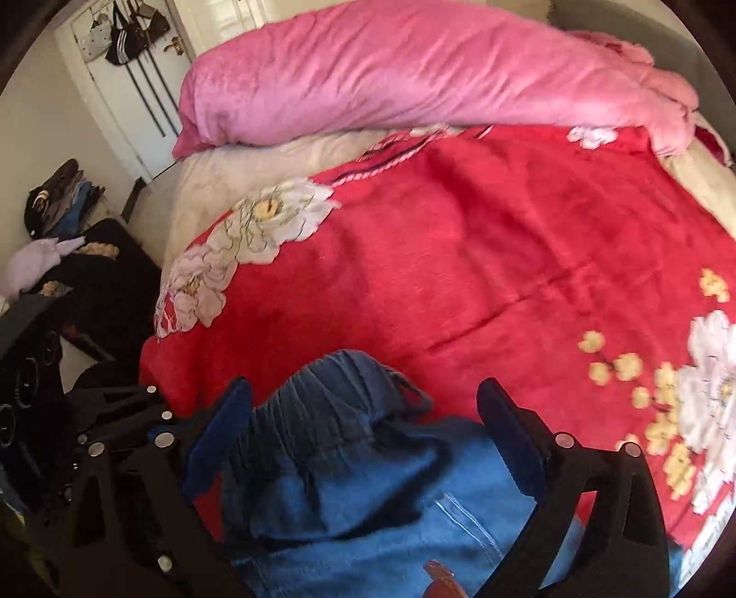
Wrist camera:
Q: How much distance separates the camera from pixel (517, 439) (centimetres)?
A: Approximately 7.4cm.
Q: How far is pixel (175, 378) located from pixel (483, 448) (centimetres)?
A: Approximately 18.6cm.
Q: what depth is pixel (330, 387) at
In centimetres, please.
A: Approximately 10.0cm.
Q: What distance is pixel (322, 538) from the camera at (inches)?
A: Approximately 3.1in.
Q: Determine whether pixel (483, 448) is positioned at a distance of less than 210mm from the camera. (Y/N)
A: Y.
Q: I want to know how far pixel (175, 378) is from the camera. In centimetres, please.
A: Approximately 15.6cm.
